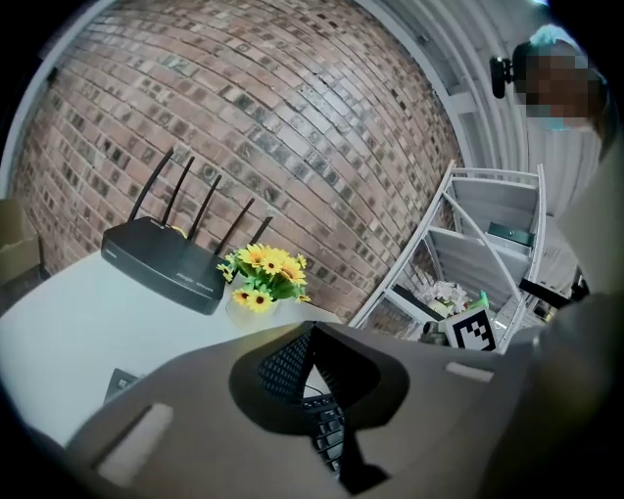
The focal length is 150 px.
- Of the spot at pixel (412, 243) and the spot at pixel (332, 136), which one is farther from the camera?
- the spot at pixel (412, 243)
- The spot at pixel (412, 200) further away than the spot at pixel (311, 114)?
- yep
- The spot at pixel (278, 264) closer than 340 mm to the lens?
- yep
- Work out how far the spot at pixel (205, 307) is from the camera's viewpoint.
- 220 mm
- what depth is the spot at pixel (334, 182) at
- 503 mm
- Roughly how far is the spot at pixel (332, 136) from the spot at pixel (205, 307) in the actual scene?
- 613 mm
